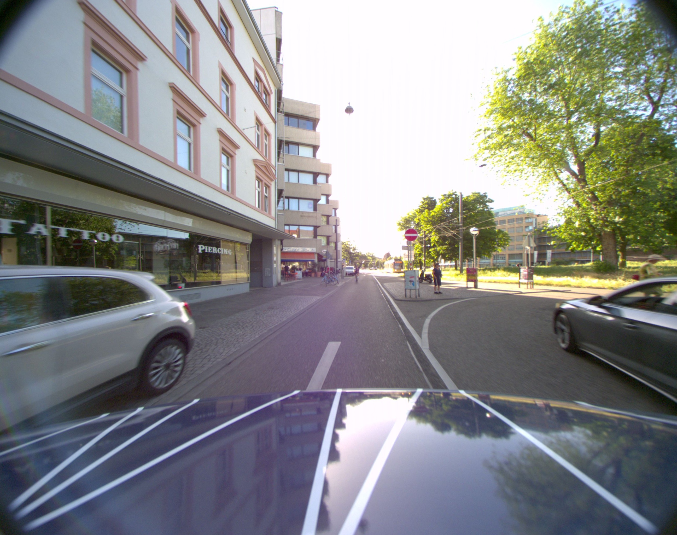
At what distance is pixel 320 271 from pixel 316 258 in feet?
6.42

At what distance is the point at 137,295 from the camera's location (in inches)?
113

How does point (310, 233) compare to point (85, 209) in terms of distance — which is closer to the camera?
point (85, 209)

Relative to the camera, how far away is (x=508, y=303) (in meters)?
9.42

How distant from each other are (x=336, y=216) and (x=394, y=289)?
4180 cm

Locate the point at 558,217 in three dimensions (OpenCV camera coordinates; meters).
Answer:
(20.50, -4.87, 22.26)

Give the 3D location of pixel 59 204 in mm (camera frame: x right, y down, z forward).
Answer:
(-6186, -1449, 5250)

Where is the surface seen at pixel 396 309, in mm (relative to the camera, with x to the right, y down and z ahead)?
(2159, 1490, 9004)

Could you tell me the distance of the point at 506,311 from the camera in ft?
26.4

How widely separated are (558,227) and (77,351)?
31126mm

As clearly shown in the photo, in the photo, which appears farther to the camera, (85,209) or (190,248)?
(190,248)

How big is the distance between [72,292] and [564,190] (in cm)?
2867

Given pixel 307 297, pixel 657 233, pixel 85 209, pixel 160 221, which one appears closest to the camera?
pixel 85 209

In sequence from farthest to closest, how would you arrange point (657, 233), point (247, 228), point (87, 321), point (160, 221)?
point (657, 233) → point (247, 228) → point (160, 221) → point (87, 321)

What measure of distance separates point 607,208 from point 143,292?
95.2 feet

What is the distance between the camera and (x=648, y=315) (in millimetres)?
2921

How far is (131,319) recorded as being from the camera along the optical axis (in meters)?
2.72

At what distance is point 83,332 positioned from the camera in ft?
7.58

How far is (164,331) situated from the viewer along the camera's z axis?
300cm

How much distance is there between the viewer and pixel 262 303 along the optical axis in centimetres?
1085

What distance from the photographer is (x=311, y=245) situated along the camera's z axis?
3424cm

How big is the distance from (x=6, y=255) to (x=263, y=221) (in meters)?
11.4

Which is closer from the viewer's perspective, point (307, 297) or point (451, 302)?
point (451, 302)
